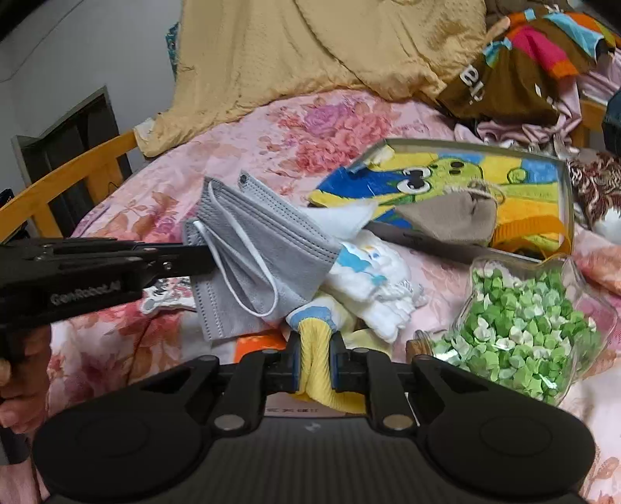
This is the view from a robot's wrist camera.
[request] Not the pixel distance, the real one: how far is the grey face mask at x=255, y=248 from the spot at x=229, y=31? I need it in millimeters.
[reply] 1156
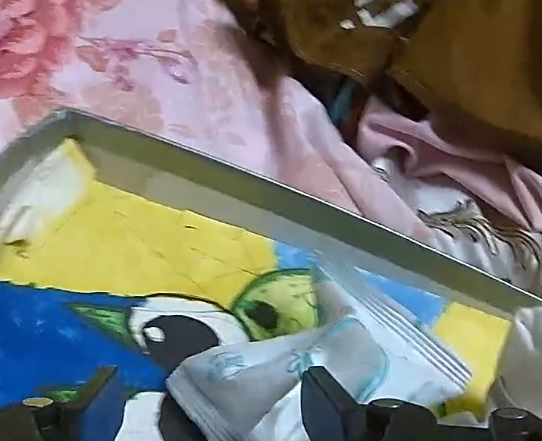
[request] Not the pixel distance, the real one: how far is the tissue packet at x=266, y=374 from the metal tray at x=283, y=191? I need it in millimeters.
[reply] 101
